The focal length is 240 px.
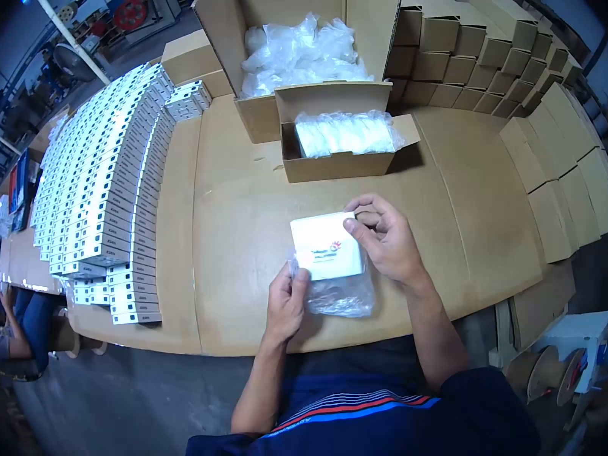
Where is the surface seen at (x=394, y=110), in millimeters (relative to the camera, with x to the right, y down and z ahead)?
(251, -327, 558)

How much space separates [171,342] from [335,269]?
0.404m

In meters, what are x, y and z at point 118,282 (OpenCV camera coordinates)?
(-0.401, 0.117, 0.377)

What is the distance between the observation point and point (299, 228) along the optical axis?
12.54 inches

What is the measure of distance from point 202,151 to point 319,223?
0.421 metres

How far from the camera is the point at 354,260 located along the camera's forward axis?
307 mm

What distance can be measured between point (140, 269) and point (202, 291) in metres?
0.153

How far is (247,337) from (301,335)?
109mm

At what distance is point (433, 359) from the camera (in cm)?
29.9

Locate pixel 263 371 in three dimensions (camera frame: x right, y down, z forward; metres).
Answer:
(-0.065, 0.228, 0.319)

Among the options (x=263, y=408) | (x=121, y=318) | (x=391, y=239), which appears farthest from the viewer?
(x=121, y=318)

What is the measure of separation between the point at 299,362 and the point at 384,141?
0.480 m

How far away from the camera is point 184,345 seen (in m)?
0.417

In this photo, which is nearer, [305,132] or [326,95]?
[326,95]

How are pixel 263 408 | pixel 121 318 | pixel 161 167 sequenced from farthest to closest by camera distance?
pixel 161 167 → pixel 121 318 → pixel 263 408

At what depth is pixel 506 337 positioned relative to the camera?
901mm

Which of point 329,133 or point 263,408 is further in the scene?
point 329,133

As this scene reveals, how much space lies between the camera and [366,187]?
1.618 ft

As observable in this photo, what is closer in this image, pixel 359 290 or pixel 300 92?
pixel 359 290

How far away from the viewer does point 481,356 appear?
101.4cm

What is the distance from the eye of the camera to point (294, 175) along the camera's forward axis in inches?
18.50

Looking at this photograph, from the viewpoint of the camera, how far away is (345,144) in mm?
408

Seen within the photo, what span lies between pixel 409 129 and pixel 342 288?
32.3 cm
